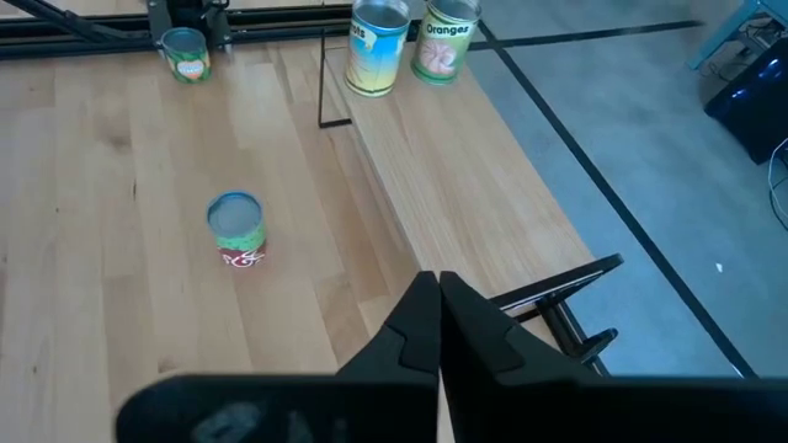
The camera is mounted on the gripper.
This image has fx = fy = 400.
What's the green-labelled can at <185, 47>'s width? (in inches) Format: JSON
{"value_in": 2.5}
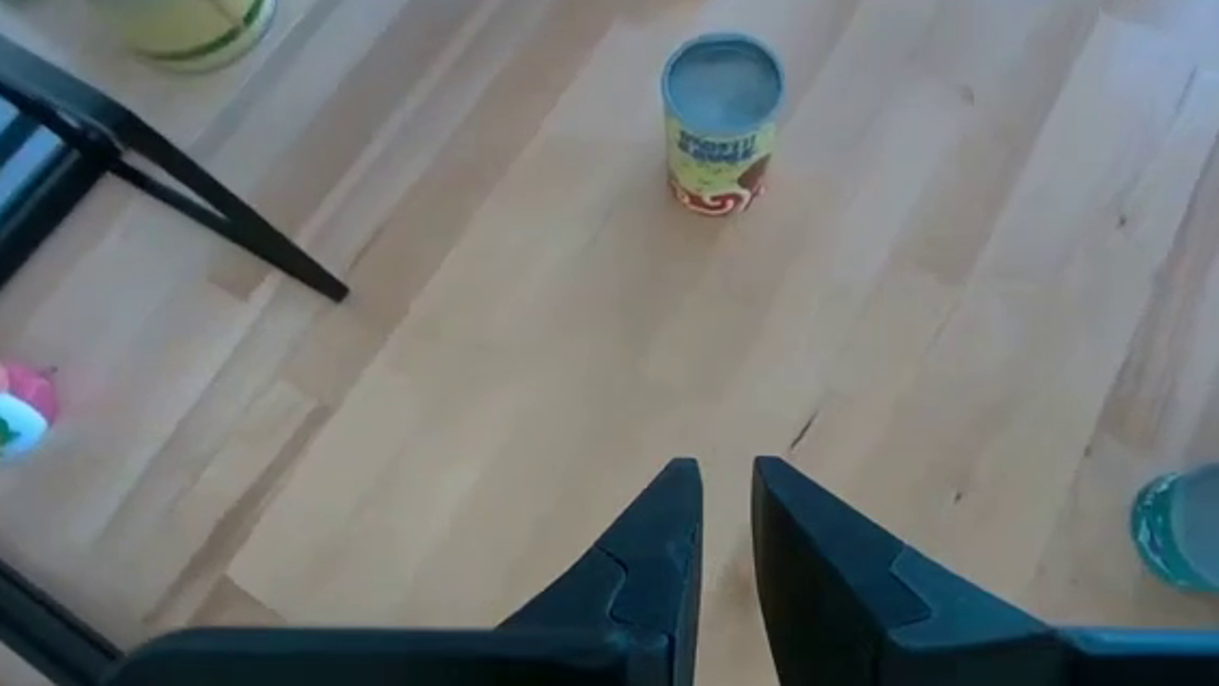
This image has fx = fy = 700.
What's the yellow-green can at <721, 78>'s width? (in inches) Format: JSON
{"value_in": 2.2}
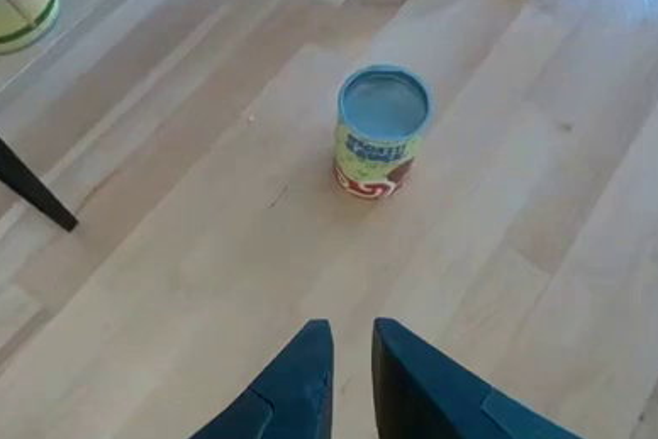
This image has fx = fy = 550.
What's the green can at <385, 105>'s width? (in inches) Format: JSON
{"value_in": 2.2}
